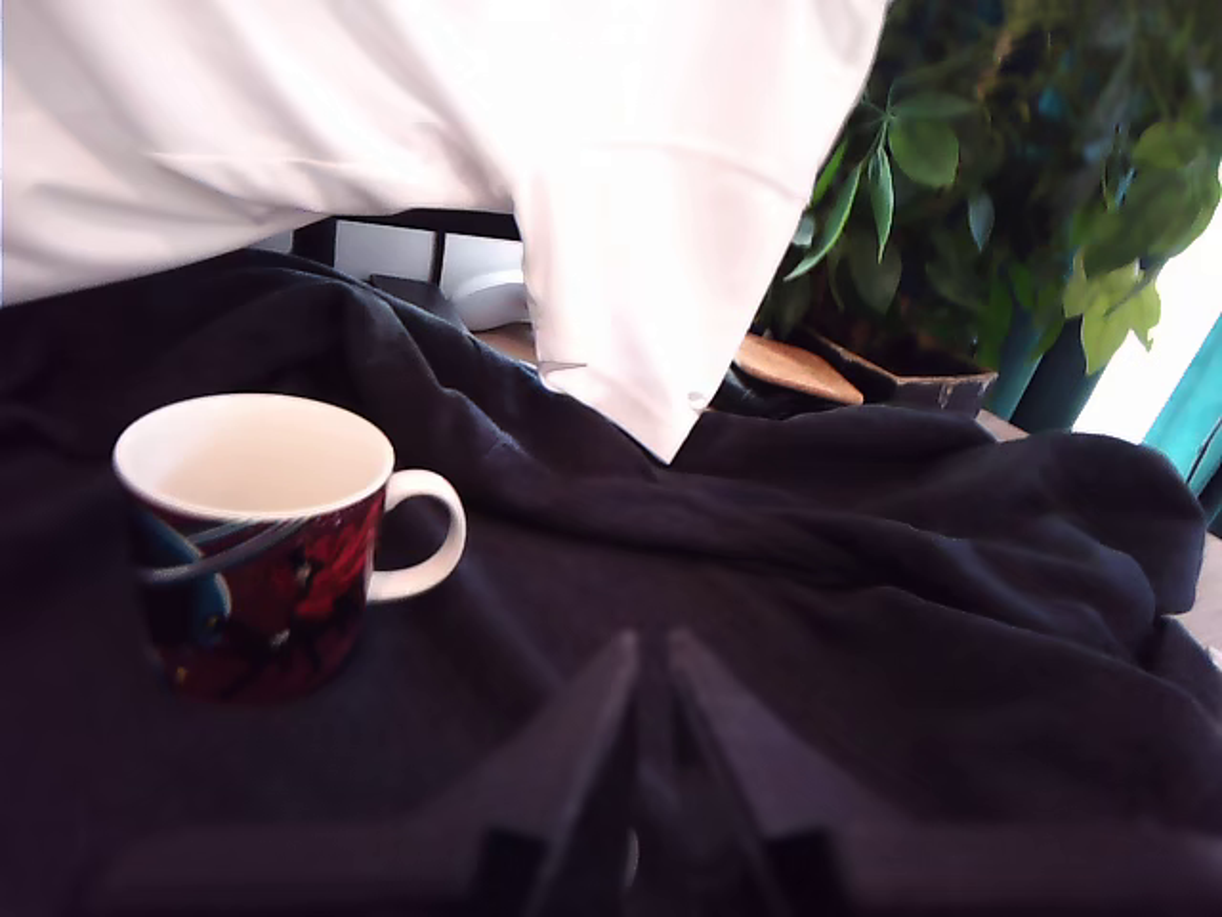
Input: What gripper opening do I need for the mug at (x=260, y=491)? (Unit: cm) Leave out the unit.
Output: 10.8
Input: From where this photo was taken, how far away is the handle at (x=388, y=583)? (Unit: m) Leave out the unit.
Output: 0.316
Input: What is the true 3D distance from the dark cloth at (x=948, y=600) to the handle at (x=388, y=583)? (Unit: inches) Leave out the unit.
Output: 9.7
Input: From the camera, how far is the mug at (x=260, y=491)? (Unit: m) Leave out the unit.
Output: 0.318
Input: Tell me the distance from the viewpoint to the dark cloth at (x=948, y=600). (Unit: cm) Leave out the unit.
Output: 39.3
